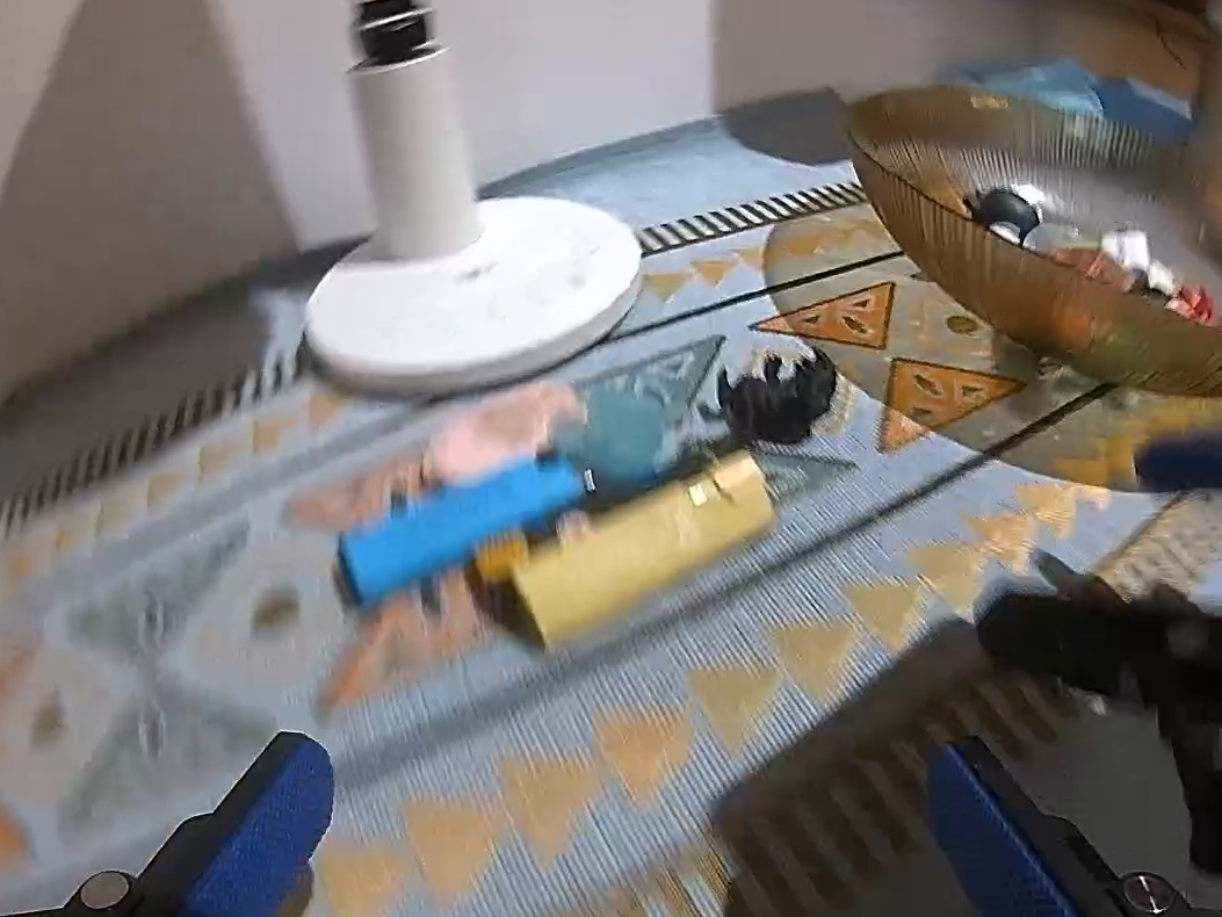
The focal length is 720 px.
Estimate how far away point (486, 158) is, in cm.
36.9
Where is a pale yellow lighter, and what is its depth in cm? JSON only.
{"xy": [633, 551], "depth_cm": 19.4}
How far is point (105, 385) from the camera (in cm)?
30.5
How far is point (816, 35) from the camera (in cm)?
39.4
